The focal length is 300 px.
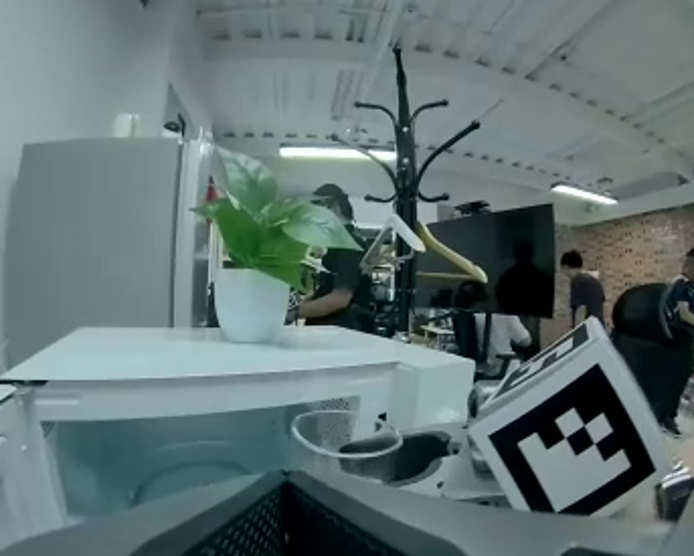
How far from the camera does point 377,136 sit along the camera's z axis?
3571mm

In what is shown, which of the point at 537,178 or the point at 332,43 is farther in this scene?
the point at 537,178

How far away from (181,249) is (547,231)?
80.23 inches

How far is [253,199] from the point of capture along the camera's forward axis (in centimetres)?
29.1

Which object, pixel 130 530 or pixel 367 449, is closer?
pixel 130 530

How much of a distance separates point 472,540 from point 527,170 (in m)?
5.06

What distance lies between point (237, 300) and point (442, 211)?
157.49 inches

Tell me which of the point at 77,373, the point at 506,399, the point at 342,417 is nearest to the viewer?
the point at 506,399

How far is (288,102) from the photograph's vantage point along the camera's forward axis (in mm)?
2837

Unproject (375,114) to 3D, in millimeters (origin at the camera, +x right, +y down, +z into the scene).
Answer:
(329, -1708, 3087)

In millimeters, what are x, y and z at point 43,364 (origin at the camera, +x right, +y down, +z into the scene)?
(-233, 62, 160)

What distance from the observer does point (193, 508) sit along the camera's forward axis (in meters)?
0.06

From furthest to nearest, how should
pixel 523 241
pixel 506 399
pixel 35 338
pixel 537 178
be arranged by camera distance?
pixel 537 178 > pixel 523 241 > pixel 35 338 > pixel 506 399

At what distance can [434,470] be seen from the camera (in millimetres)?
155

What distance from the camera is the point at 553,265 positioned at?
5.880ft

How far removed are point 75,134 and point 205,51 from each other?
4.829 ft

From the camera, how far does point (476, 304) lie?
2.34 meters

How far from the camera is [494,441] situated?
107 millimetres

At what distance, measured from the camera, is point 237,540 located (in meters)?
0.06

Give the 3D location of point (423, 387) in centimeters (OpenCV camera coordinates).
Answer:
(7.8, 10.5, 28.9)

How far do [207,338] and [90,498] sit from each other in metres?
0.24

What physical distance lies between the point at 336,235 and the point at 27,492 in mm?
334

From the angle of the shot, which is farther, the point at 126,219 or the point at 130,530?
the point at 126,219
